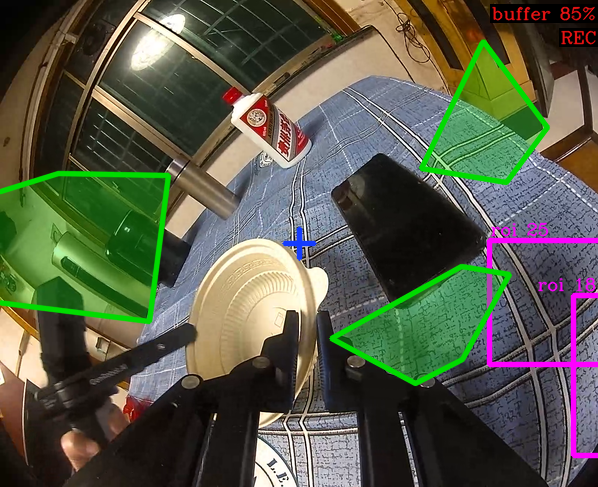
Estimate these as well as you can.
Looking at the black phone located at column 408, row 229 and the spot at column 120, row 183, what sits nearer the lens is the black phone located at column 408, row 229.
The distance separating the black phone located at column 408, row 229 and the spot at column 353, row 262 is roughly five centimetres.
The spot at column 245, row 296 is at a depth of nineteen centimetres.
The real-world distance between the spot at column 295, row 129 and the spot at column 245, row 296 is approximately thirty-two centimetres.
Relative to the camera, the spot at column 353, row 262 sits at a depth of nineteen centimetres.
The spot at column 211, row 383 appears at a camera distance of seven centimetres.
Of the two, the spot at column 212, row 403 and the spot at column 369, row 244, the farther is the spot at column 369, row 244.
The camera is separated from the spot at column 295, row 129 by thirty-seven centimetres.
